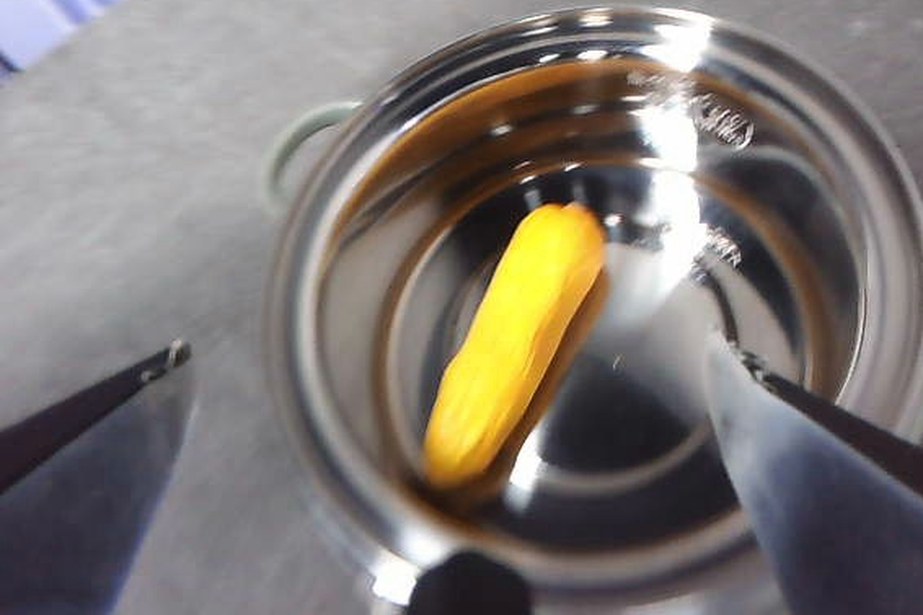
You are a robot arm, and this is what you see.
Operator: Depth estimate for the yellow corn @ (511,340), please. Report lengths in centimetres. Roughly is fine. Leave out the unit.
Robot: 31
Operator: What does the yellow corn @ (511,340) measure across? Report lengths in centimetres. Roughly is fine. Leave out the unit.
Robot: 4
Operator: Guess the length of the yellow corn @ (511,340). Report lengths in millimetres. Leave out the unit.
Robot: 134
